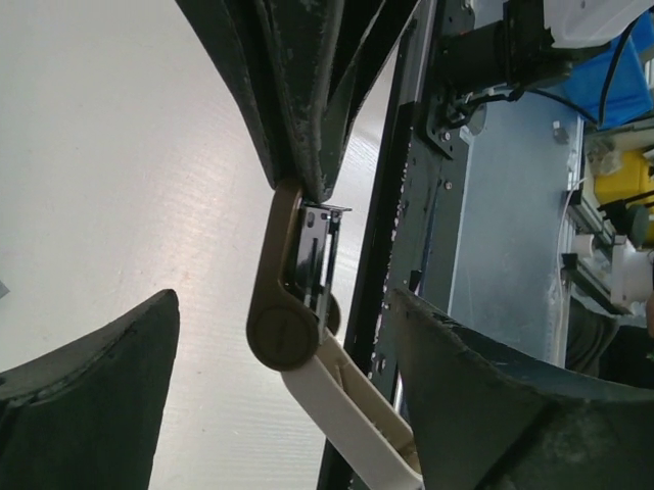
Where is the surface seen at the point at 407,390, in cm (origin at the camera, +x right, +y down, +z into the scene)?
(2.3, 4.3, 13.2)

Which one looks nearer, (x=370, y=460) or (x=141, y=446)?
(x=141, y=446)

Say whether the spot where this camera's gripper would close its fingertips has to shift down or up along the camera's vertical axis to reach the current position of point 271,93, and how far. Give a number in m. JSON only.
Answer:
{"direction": "up", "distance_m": 0.057}

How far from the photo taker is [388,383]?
41.9 cm

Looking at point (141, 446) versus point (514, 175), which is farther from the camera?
point (514, 175)

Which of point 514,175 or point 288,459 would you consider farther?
point 514,175

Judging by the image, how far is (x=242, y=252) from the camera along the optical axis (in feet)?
0.981

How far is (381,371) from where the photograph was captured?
1.349ft

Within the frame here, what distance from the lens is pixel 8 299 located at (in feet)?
0.643

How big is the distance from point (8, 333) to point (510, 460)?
0.218 m

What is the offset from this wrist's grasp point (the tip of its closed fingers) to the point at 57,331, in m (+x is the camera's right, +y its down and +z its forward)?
(-0.122, 0.025, 0.063)

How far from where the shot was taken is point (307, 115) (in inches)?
4.32

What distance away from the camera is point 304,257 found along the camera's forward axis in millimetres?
146

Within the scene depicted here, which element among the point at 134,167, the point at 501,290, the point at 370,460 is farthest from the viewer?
the point at 501,290

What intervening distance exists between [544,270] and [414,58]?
441 millimetres

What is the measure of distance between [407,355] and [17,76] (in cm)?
21.8

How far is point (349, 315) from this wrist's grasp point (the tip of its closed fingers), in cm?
24.5

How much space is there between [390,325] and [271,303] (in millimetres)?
297

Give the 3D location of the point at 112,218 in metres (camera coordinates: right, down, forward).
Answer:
(-0.118, -0.014, 0.233)

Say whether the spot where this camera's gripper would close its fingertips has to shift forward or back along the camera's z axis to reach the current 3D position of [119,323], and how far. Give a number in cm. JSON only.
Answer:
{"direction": "back", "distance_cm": 4.2}

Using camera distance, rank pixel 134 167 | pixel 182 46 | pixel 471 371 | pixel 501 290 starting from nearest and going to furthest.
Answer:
pixel 471 371 < pixel 134 167 < pixel 182 46 < pixel 501 290

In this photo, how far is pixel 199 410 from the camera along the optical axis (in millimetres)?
271

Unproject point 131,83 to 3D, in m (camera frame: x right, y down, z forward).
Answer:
(-0.112, -0.092, 0.242)

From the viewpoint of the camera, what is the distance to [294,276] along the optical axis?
145 millimetres

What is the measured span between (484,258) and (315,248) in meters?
0.474

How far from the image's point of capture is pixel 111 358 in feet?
0.290

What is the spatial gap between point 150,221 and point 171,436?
0.427 ft
